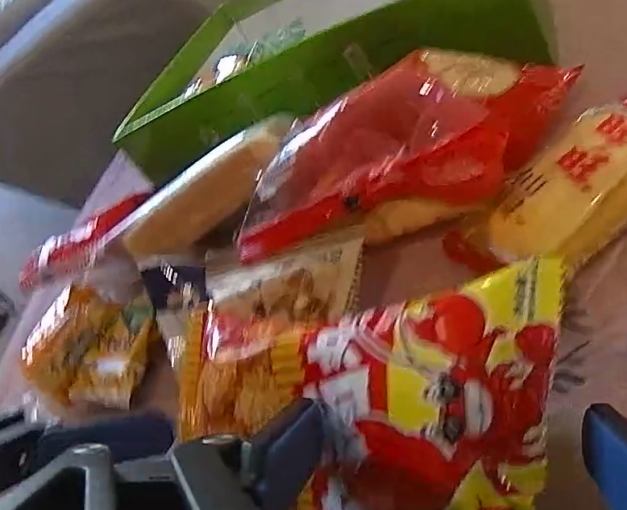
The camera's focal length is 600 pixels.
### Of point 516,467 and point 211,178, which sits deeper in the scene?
point 211,178

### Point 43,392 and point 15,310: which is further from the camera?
point 15,310

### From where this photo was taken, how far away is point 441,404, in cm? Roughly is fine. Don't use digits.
twelve centimetres

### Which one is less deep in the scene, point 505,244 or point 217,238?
point 505,244

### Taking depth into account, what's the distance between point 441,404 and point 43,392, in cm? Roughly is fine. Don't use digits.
twenty-eight centimetres

